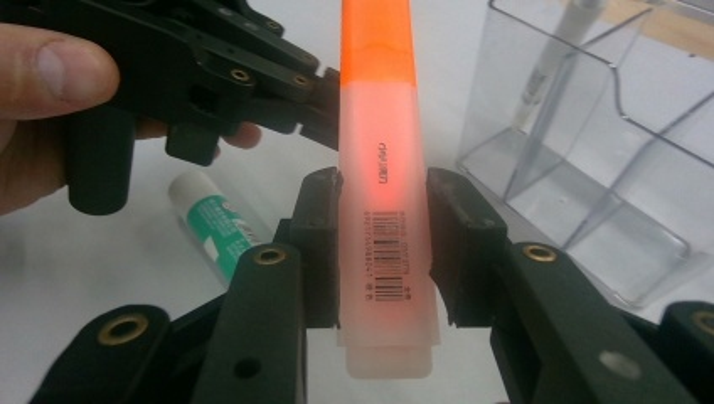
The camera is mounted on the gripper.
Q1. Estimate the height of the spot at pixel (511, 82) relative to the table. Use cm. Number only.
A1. 7.4

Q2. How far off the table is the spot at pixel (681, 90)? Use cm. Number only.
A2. 4.9

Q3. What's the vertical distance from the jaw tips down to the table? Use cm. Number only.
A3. 8.3

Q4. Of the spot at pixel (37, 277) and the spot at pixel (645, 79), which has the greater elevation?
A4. spot at pixel (645, 79)

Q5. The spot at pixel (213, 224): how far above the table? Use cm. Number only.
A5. 2.4

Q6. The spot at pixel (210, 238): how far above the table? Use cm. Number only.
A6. 2.2

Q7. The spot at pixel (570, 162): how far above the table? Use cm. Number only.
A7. 5.5

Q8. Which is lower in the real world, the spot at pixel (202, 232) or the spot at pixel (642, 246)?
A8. spot at pixel (642, 246)

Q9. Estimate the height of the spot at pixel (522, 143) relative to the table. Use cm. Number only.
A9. 4.7

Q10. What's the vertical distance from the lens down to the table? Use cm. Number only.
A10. 17.9

